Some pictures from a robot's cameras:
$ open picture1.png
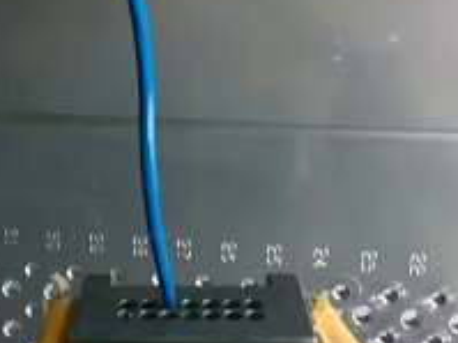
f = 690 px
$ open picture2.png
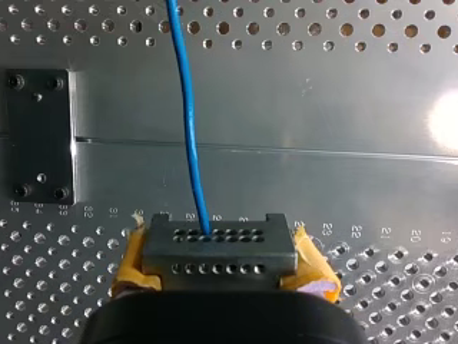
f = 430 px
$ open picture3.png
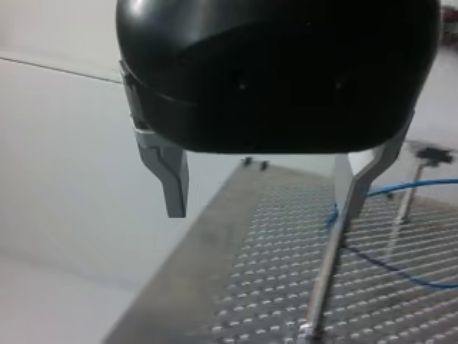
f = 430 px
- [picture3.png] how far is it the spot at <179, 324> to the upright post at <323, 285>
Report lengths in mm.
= 104
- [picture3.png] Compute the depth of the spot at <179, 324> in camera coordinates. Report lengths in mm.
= 302
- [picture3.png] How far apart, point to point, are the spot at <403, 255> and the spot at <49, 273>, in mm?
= 1292
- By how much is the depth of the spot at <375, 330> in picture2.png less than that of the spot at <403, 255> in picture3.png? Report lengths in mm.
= 167
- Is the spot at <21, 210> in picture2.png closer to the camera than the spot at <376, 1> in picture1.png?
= no
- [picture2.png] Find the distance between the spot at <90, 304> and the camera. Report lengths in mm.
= 342
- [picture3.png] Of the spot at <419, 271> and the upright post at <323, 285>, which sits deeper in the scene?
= spot at <419, 271>
